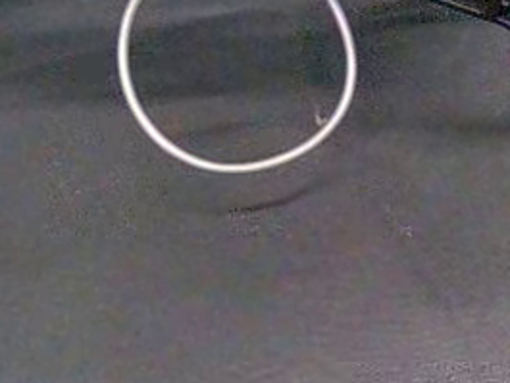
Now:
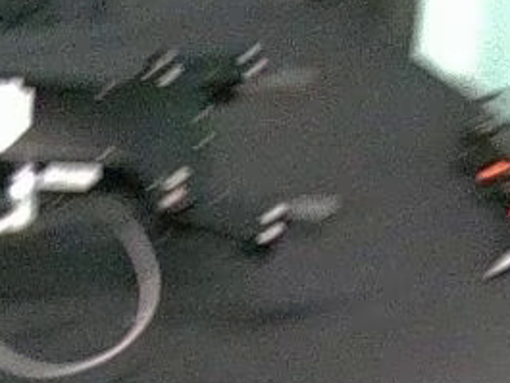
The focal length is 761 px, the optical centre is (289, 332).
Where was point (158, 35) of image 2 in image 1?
out of view
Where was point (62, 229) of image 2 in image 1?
[241, 18]
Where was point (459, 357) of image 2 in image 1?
out of view
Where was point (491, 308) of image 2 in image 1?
out of view
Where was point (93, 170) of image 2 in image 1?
out of view
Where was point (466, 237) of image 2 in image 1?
out of view
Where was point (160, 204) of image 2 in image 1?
out of view
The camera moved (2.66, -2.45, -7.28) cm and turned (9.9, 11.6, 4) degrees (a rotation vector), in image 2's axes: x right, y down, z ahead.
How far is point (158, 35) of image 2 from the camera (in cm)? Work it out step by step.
Same point in image 1: out of view, so can't triangulate
Depth by eye ≈ 69.6 cm
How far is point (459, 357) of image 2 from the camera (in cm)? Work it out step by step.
Same point in image 1: out of view, so can't triangulate
Depth by eye ≈ 40.1 cm
